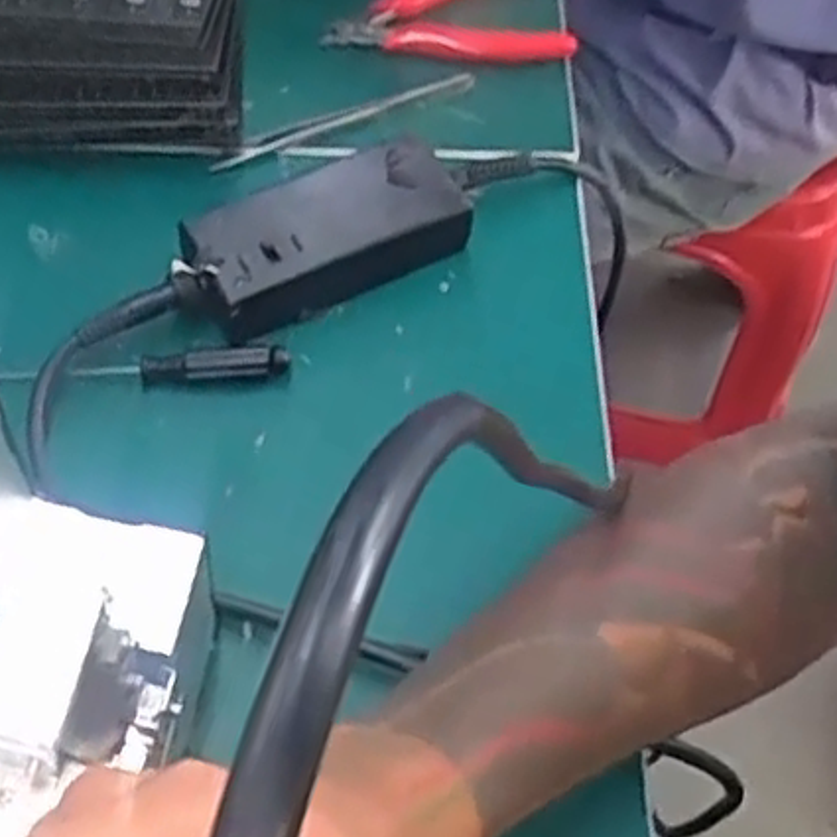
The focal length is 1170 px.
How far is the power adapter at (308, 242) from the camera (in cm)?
49.5
